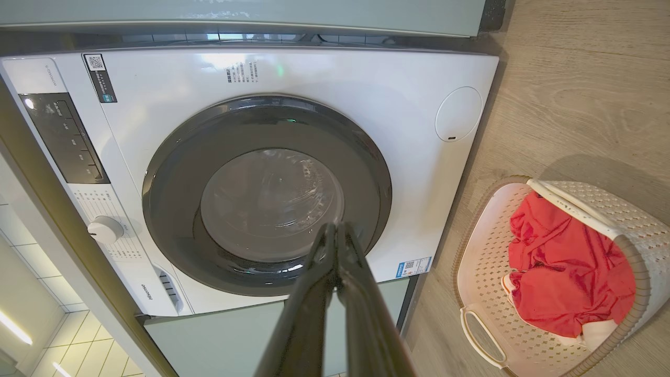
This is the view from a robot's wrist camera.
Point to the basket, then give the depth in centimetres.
x=484, y=251, 48.5 centimetres
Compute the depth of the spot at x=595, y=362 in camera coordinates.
Roughly 29.2 centimetres
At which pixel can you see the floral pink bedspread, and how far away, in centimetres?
No floral pink bedspread visible
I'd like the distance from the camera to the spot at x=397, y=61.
Roughly 46.0 centimetres
